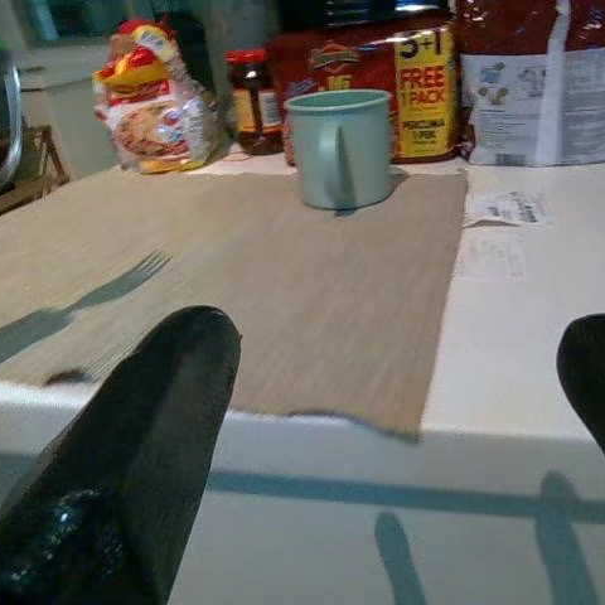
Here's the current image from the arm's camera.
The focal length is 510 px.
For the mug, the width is 7.7 centimeters.
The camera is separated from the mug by 37.9 centimeters.
